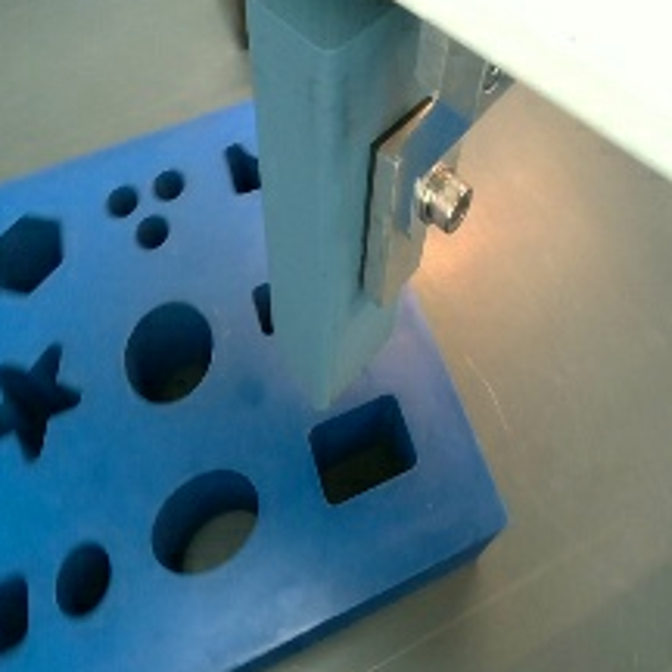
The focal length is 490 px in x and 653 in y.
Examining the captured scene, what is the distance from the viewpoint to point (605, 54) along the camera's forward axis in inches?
2.43

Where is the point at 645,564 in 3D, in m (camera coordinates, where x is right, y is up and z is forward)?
(0.155, -0.086, 0.249)

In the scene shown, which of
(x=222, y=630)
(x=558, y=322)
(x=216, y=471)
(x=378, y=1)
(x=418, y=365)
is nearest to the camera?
(x=378, y=1)

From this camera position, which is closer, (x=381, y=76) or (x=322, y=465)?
(x=381, y=76)

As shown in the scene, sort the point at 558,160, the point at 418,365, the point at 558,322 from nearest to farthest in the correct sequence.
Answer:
the point at 418,365 → the point at 558,322 → the point at 558,160

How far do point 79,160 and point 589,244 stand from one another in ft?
1.07

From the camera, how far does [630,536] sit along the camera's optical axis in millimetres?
254

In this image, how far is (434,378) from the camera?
9.12 inches

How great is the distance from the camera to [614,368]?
292mm

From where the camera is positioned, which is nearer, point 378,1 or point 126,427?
point 378,1

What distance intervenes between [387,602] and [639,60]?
200mm

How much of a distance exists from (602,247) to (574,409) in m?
0.10

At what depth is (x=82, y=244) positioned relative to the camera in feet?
0.84

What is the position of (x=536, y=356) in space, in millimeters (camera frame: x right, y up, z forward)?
(119, -9, 294)

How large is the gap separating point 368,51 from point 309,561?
151mm

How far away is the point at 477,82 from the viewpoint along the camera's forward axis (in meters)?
0.09

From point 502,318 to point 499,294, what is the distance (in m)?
0.01

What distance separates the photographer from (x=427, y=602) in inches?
9.42

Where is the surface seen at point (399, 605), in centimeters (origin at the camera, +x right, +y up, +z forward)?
(3.1, -9.9, 23.9)

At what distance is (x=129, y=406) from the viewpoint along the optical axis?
0.22 meters

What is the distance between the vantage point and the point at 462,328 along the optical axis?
0.986 ft

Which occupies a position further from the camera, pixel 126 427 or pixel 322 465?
pixel 322 465

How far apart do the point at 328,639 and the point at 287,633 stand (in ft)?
0.17
